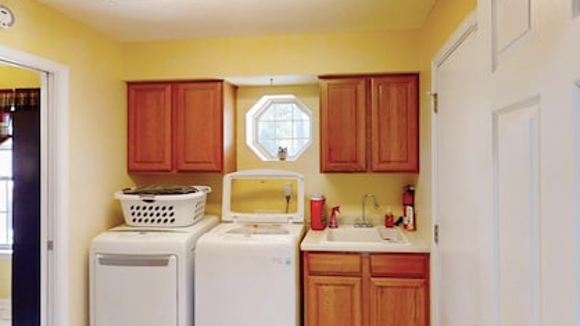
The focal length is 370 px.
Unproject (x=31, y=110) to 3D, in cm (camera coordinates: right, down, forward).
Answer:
(-167, -35, 254)

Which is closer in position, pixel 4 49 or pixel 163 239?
pixel 4 49

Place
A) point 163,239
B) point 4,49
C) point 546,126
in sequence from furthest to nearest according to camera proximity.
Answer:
1. point 163,239
2. point 4,49
3. point 546,126

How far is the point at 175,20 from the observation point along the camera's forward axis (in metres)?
2.50

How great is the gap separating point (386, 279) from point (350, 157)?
88 centimetres

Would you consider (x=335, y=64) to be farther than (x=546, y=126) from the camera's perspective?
Yes

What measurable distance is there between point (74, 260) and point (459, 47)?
8.54 ft

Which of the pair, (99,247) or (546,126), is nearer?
(546,126)

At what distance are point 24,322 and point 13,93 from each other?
1590mm

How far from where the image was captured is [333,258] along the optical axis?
7.90 ft

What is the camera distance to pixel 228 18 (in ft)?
8.06

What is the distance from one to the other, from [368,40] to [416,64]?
1.30 feet

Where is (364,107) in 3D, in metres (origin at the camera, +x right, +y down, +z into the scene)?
(0.55, -0.41, 2.65)

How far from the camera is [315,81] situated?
2.93 meters

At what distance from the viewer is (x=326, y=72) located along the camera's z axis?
2.70m

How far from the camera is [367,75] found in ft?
8.68

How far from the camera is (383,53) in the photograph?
8.64 feet

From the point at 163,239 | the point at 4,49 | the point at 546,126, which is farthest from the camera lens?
the point at 163,239

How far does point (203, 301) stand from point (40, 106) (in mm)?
1590

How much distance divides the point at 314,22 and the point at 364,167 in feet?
3.54

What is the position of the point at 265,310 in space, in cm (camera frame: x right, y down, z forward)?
(-14, 90, 231)

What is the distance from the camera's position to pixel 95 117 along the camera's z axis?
2670 millimetres

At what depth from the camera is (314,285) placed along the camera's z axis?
95.6 inches
